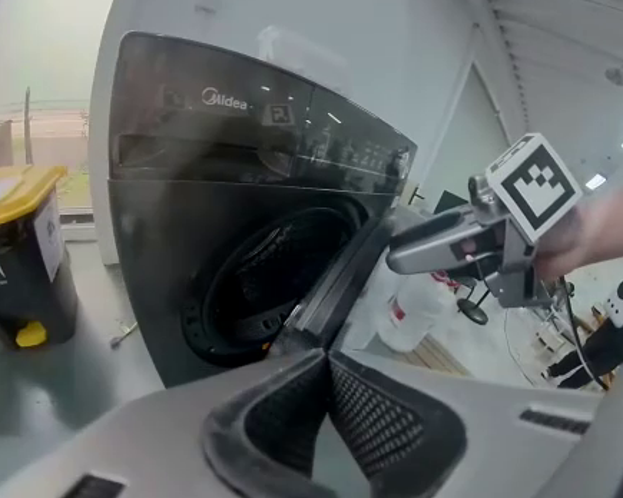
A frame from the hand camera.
(1) Tell me whether the spot at <480, 123> is closer to the camera than the machine at <242, 173>. True or false?
Solution: False.
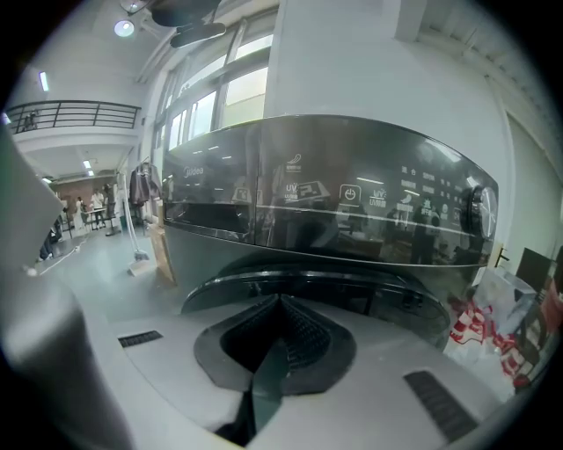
(2) Tell me whether the spot at <291, 158> is closer to the camera than the spot at <245, 224>. True or false?
Solution: True.
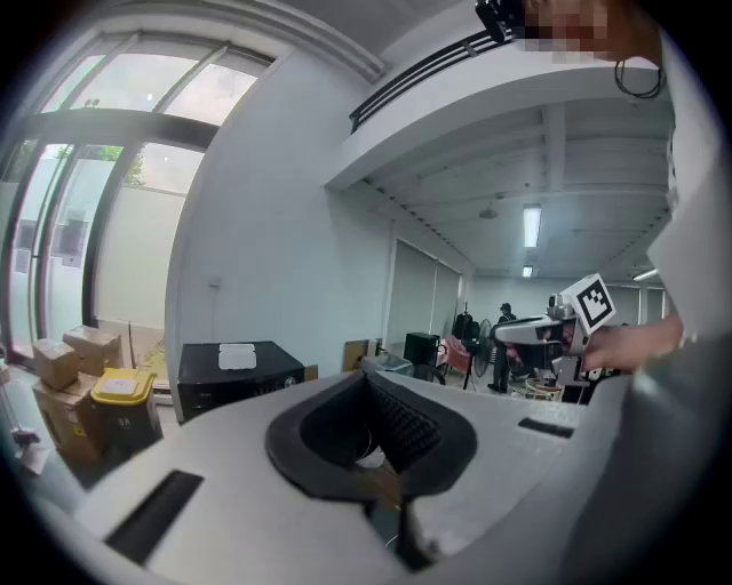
(3) Tell me whether the spot at <439, 146> is closer to the camera than the machine at <233, 371>. True or false?
Solution: False.
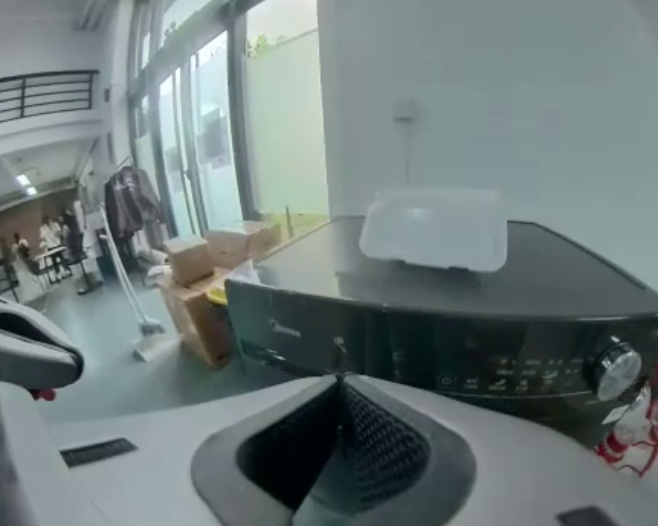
(4) Tell me whether the spot at <496, 208> is closer to the camera than the control panel at <466, 354>. True or false?
Solution: False.
